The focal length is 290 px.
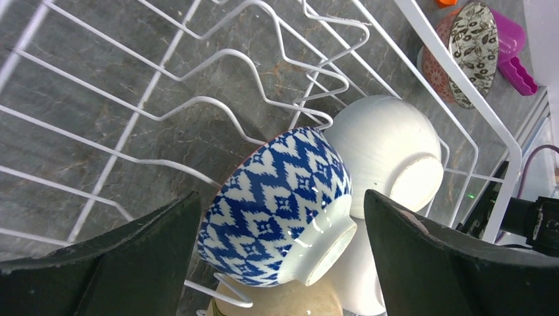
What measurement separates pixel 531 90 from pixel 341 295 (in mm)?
518

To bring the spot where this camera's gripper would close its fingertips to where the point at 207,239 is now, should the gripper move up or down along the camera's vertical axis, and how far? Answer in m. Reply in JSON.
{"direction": "down", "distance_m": 0.026}

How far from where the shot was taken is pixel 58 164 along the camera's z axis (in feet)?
0.586

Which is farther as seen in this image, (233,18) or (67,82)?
(233,18)

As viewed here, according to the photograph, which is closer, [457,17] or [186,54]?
[186,54]

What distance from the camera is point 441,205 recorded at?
1.451 ft

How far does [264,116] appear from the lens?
0.252 meters

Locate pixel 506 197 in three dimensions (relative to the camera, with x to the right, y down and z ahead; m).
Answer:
(0.223, 0.039, 0.283)

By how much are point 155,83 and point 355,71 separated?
19.9cm

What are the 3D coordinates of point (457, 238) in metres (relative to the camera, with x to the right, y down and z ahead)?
(0.051, 0.024, 0.083)

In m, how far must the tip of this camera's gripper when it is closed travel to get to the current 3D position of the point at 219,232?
0.038

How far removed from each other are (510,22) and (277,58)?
383 millimetres

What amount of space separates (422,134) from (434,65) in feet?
0.422

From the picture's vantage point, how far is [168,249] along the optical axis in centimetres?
10.7

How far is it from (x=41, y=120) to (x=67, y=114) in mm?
13

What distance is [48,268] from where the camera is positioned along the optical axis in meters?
0.053

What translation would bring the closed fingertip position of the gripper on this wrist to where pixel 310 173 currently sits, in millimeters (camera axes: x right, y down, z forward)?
(16, -11, 2)

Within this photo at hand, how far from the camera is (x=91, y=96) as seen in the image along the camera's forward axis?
0.596 feet

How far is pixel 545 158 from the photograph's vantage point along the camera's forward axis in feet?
2.167

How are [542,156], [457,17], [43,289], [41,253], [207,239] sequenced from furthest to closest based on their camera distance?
[542,156] > [457,17] > [41,253] > [207,239] > [43,289]

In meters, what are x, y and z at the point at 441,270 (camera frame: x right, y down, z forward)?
(0.042, 0.029, 0.074)

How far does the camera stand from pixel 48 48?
0.167m

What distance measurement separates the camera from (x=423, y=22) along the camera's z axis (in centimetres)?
17.3

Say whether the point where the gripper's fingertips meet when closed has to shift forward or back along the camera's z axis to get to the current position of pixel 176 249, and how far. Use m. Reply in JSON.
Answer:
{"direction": "back", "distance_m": 0.035}

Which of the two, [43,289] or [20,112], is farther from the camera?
[20,112]

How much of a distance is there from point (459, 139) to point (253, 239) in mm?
421

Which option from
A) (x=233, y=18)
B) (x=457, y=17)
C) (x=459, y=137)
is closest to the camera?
(x=233, y=18)
